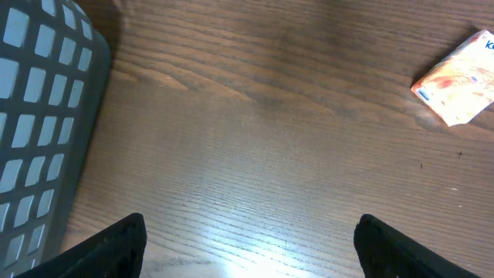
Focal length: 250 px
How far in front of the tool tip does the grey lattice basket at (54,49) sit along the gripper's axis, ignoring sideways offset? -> ~13.9 cm
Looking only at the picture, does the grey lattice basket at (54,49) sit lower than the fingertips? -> no
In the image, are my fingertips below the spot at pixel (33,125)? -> yes
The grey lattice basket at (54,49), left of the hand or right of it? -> left
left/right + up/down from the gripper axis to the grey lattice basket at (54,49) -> left: 15.5 cm, then up: 5.0 cm
